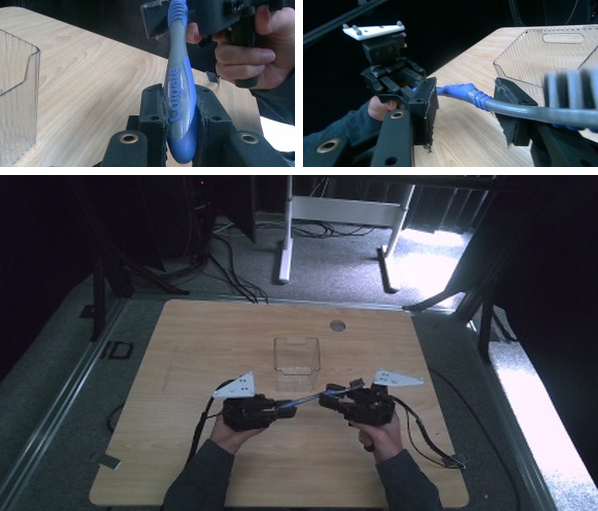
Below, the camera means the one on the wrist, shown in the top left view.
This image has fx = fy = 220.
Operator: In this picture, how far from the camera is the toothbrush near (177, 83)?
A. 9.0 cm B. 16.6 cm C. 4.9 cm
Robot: A. 9.0 cm
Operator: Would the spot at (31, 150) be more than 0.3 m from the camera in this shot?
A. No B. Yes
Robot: A. No
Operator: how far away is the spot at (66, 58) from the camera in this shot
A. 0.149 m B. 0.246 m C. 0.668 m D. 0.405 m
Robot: D. 0.405 m
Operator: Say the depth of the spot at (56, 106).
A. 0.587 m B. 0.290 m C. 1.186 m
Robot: B. 0.290 m
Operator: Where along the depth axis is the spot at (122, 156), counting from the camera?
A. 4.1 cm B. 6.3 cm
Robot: B. 6.3 cm
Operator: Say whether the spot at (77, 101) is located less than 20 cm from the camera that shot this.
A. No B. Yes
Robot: A. No
